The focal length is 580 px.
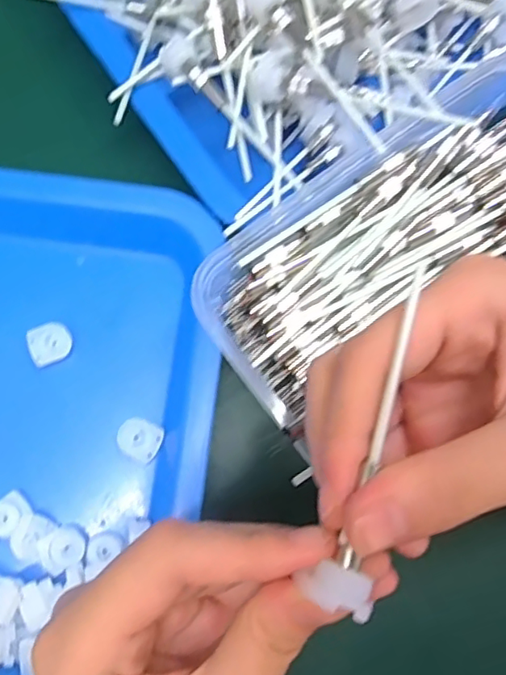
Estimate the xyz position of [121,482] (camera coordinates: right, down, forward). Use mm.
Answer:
(-60, 66, 257)

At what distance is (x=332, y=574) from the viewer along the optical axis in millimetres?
137

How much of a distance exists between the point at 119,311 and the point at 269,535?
0.533 feet

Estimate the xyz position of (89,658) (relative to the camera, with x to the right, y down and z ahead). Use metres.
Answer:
(-0.041, 0.080, 0.139)

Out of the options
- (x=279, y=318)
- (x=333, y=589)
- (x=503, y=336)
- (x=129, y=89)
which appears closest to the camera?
(x=333, y=589)

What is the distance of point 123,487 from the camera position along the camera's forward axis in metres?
0.256

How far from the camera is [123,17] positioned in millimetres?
279

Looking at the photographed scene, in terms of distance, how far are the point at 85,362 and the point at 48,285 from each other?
1.63 inches

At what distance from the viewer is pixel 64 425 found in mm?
265

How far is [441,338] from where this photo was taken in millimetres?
158

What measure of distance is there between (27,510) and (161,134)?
17.4cm

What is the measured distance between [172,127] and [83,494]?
0.169m

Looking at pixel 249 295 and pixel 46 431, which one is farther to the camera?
pixel 46 431

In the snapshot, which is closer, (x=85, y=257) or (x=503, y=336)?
(x=503, y=336)

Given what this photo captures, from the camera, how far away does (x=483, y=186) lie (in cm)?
24.7

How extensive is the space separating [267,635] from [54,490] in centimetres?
13.8

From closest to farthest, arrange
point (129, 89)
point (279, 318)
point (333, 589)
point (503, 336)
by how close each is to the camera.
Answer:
point (333, 589)
point (503, 336)
point (279, 318)
point (129, 89)

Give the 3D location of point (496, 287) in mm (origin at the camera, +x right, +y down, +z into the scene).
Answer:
(63, -13, 160)

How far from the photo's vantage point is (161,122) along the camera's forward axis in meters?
0.264

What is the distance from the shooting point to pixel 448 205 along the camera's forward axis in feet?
0.813

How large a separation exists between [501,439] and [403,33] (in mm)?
223

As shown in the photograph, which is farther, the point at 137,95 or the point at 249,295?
the point at 137,95

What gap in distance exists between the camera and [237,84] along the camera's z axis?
10.28 inches
